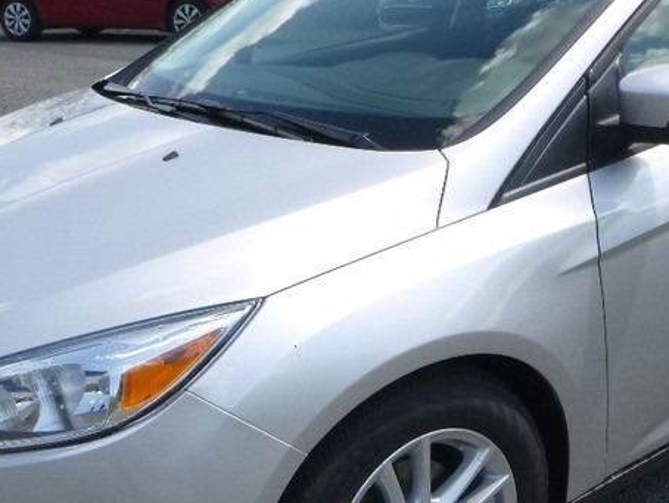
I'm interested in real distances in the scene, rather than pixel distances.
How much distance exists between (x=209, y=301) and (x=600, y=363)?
3.04 feet

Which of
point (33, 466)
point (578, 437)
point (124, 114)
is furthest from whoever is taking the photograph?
point (124, 114)

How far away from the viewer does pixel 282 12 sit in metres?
3.59

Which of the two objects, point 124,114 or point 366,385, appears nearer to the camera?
point 366,385

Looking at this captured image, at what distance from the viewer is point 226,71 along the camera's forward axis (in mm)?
3374

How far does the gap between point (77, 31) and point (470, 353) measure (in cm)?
1806

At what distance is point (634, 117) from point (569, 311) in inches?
17.5

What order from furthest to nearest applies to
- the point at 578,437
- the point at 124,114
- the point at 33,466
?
the point at 124,114 → the point at 578,437 → the point at 33,466

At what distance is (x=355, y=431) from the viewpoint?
89.8 inches

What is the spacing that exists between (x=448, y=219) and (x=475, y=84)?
1.54 ft

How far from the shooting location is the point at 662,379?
9.34 ft

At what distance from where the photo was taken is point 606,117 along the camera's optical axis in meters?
2.70

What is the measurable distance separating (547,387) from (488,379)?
167 mm

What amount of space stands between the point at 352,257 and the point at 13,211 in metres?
0.82

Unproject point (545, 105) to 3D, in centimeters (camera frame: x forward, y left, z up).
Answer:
(266, -45, 31)

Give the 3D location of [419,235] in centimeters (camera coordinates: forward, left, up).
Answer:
(240, -16, 3)

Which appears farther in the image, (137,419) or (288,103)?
(288,103)

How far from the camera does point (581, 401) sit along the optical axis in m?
2.66

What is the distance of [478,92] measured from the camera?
2.76 m

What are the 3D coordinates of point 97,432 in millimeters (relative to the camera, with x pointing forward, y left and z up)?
(2107, 391, -301)

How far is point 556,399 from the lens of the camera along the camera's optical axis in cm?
261

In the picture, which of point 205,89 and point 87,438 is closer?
point 87,438

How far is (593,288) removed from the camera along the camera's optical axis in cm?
261
